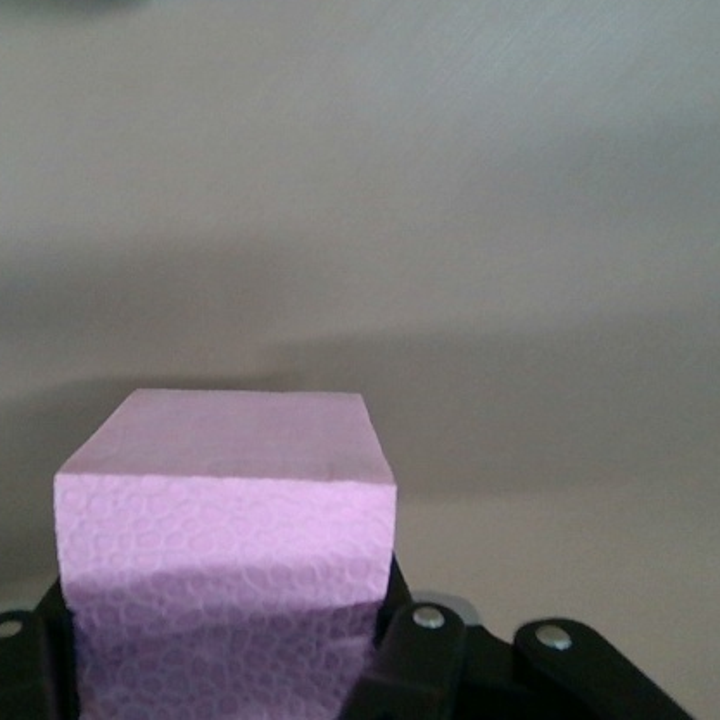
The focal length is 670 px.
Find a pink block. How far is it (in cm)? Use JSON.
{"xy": [227, 517], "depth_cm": 12.2}
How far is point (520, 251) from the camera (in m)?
0.226
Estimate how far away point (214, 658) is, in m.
0.127
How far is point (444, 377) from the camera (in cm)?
23.6
